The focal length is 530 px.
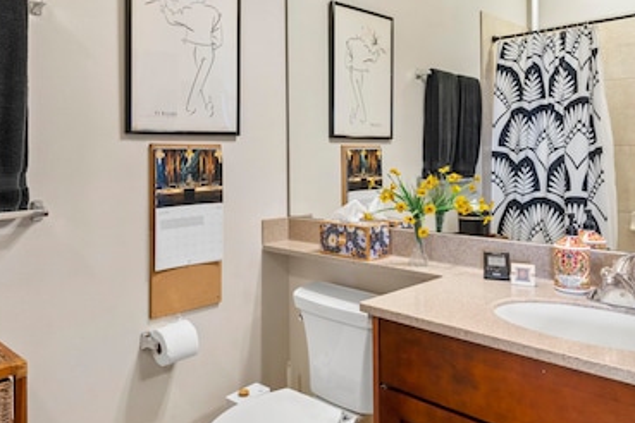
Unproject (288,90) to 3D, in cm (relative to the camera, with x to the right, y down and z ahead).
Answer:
(-13, -55, 232)

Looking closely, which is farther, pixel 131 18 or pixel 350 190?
pixel 350 190

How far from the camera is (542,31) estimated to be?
1706 millimetres

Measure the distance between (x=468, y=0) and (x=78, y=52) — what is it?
1351mm

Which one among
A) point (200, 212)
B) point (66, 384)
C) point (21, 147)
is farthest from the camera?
point (200, 212)

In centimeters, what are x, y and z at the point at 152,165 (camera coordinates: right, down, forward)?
(-59, -16, 185)

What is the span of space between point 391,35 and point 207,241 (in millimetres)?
1115

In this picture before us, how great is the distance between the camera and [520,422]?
124 centimetres

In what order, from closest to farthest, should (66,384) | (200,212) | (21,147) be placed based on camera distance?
(21,147)
(66,384)
(200,212)

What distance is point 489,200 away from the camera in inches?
74.6

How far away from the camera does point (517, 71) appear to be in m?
1.79

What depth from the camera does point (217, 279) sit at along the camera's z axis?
6.91 ft

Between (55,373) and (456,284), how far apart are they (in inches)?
50.4

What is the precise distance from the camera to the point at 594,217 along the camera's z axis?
1.67m

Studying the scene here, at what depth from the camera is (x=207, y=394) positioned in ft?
7.00

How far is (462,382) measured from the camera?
1.33 meters

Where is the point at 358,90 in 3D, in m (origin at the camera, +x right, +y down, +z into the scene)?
(0.17, -0.52, 2.25)

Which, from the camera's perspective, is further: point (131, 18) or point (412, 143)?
point (412, 143)

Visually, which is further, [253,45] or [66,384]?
[253,45]

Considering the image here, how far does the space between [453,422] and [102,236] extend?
1185 mm

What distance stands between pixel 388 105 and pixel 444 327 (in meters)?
1.12

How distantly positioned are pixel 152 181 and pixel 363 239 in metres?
0.81

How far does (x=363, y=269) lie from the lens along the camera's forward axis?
6.92ft
